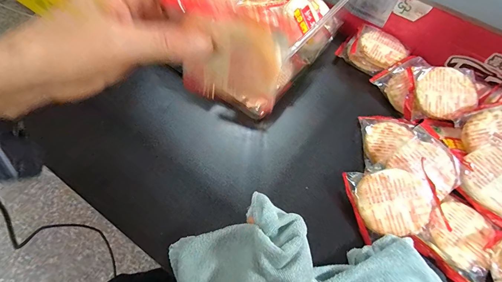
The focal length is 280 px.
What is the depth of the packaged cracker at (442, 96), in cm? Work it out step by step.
Opposite edges: (414, 94), (477, 94)
Physical size ≈ 9.4 cm
Apparent size = 477 − 414 = 63 px
Depth = focal length × physical size ÷ apparent size = 280 × 9.4 ÷ 63 = 41.8 cm
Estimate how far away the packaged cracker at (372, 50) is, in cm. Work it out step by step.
Opposite edges: (359, 27), (407, 57)
Physical size ≈ 9.7 cm
Apparent size = √((407 − 359)² + (57 − 27)²) = 57 px
Depth = focal length × physical size ÷ apparent size = 280 × 9.7 ÷ 57 = 47.6 cm
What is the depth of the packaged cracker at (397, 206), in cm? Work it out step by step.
Opposite edges: (352, 209), (452, 189)
Physical size ≈ 12.0 cm
Apparent size = √((452 − 352)² + (209 − 189)²) = 102 px
Depth = focal length × physical size ÷ apparent size = 280 × 12.0 ÷ 102 = 32.9 cm
